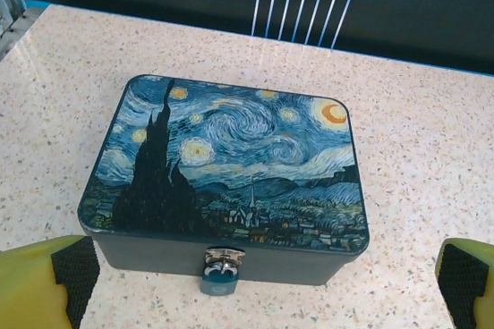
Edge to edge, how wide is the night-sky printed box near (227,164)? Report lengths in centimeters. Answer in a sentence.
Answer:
The night-sky printed box near (227,164) is approximately 17.3 centimeters in width.
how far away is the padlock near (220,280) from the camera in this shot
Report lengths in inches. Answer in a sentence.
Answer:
From where the picture was taken, the padlock near (220,280) is about 9.0 inches away.
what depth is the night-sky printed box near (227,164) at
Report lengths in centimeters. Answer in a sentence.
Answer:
Relative to the camera, the night-sky printed box near (227,164) sits at a depth of 23.1 centimeters.
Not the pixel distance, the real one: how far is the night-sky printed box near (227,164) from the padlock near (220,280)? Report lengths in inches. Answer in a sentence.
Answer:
From the night-sky printed box near (227,164) to the padlock near (220,280) it is 3.0 inches.
